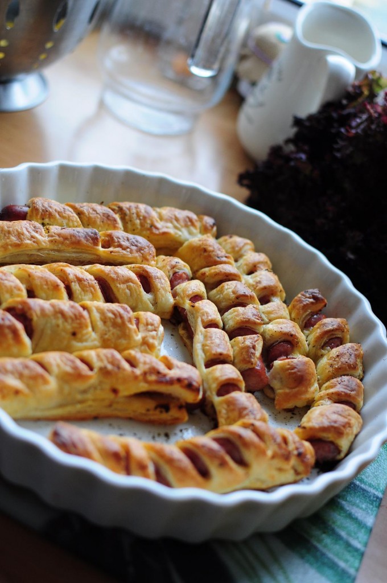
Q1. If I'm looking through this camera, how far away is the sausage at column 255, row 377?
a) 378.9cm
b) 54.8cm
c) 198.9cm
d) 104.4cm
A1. b) 54.8cm

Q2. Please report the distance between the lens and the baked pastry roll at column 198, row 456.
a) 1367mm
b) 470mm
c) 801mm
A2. b) 470mm

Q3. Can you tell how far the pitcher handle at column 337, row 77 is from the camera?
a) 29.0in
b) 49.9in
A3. a) 29.0in

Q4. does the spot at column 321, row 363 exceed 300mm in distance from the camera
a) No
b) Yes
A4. b) Yes

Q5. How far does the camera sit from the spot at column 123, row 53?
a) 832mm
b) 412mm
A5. a) 832mm

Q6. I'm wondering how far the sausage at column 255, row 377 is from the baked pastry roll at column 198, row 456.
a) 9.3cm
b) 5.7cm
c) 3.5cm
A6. a) 9.3cm

